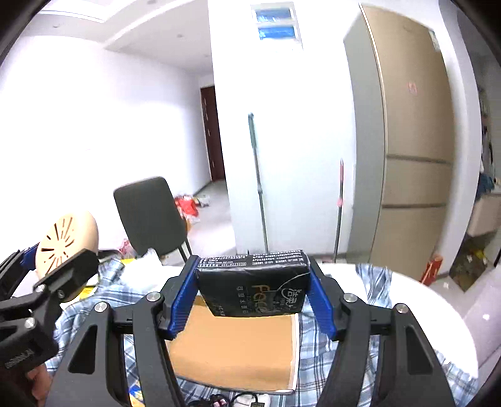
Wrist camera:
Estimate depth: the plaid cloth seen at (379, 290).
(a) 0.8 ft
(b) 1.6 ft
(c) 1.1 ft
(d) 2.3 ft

c

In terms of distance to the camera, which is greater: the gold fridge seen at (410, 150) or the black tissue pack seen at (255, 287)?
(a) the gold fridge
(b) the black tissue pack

a

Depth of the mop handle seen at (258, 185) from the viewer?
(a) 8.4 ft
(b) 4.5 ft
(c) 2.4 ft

b

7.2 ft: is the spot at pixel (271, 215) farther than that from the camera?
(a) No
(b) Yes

a

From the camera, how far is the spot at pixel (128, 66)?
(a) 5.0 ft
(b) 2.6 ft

a

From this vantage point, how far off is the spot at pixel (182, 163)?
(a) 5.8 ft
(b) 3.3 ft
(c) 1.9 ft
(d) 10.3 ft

d

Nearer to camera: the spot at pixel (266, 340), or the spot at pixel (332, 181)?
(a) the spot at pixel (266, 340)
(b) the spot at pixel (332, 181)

a

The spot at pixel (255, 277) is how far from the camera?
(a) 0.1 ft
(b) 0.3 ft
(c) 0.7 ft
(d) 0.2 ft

b

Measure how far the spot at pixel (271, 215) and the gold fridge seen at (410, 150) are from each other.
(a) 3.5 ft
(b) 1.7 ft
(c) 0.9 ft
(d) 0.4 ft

a

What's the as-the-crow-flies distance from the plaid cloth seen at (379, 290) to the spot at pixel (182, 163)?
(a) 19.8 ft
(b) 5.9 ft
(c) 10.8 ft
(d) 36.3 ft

c

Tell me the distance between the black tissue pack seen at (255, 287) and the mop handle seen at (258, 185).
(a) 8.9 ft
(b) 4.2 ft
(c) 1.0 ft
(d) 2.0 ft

b

